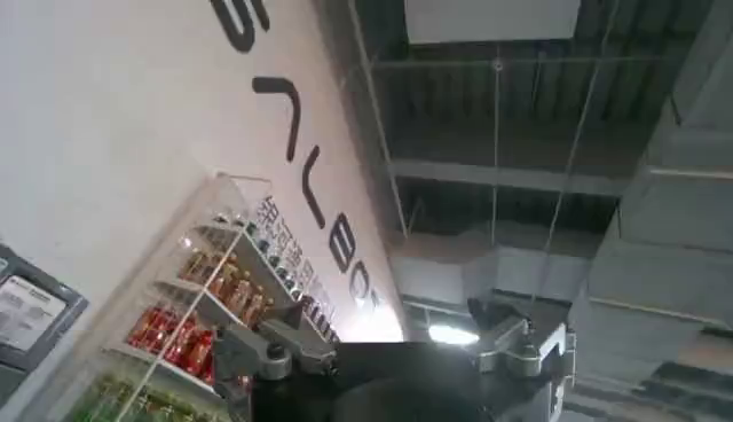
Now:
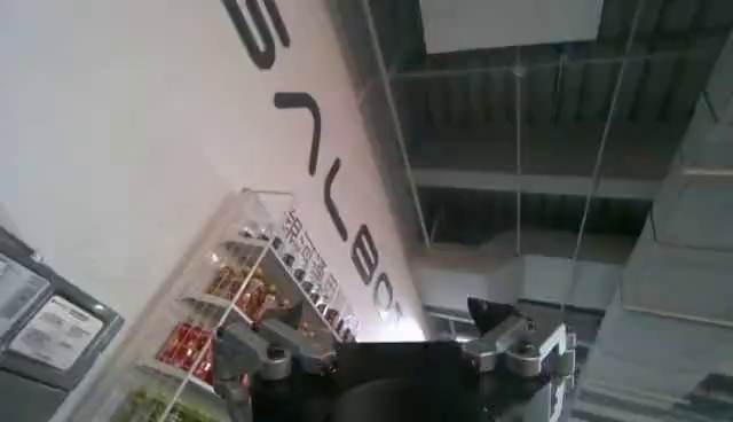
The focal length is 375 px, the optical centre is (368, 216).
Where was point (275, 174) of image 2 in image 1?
[252, 160]
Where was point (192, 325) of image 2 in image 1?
[163, 309]
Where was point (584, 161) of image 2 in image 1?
[558, 157]
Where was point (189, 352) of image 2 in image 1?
[159, 336]
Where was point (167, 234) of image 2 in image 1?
[139, 217]
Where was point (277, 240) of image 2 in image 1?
[252, 226]
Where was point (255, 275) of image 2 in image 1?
[229, 261]
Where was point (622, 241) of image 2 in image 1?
[591, 236]
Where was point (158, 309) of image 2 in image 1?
[128, 292]
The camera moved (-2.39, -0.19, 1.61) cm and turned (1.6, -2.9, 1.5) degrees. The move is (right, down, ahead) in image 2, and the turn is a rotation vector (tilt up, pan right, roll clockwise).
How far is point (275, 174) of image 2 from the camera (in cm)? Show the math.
Match in image 1: (252, 160)
Lens distortion: small
Corrected for the turn = (252, 160) rotated by (-1.6, 2.9, -1.5) degrees = (272, 174)
Parallax in x = 272 - 275 = -3 px, too small to triangulate
Depth ≈ 200.4 cm
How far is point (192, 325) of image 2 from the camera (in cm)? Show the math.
Match in image 1: (163, 309)
Lens distortion: small
Corrected for the turn = (163, 309) rotated by (-1.6, 2.9, -1.5) degrees = (188, 323)
Parallax in x = 188 - 192 = -4 px, too small to triangulate
Depth ≈ 146.1 cm
